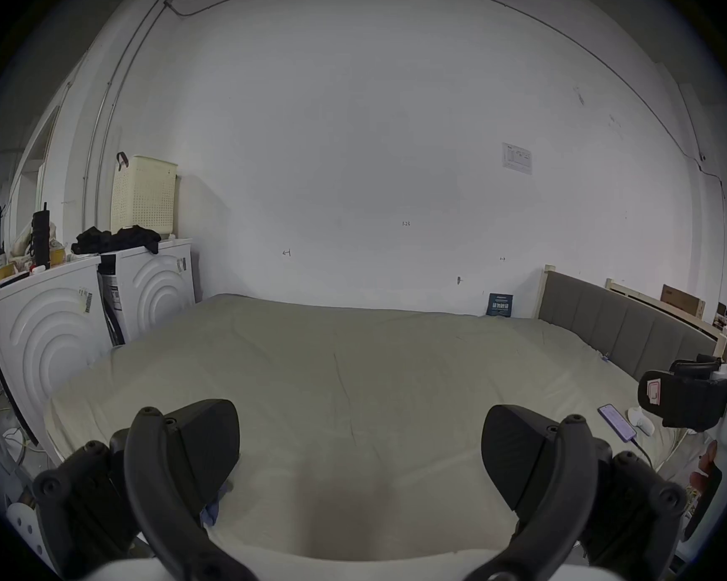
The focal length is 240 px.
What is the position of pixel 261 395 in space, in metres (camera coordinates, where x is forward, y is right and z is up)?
(0.512, -0.252, -0.256)

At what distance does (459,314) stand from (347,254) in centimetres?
70.1

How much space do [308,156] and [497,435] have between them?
1.372 meters

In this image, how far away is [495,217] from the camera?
3.926 ft

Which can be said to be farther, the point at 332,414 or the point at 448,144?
the point at 448,144

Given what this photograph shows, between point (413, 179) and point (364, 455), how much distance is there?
1231 millimetres

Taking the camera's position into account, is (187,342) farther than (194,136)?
No

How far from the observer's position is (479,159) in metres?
1.119

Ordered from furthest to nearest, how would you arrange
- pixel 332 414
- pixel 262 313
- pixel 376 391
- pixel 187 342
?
pixel 262 313 → pixel 187 342 → pixel 376 391 → pixel 332 414

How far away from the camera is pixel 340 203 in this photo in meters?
1.204

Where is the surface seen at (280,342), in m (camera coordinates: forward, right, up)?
(0.789, -0.291, -0.184)

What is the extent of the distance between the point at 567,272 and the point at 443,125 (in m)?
1.264

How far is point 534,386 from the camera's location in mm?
582

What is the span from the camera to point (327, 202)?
3.951 feet

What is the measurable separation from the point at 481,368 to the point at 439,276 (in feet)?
2.221

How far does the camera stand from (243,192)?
118.9cm

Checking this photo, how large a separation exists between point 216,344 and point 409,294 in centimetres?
98.6

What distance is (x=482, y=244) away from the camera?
1.236 meters

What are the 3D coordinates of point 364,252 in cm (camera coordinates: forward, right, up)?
(126.1, 0.6, 20.3)

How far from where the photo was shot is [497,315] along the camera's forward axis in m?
1.330

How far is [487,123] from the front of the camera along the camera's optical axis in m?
1.057

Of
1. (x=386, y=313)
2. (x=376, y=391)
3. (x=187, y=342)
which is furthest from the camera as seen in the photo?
(x=386, y=313)

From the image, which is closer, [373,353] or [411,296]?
[373,353]
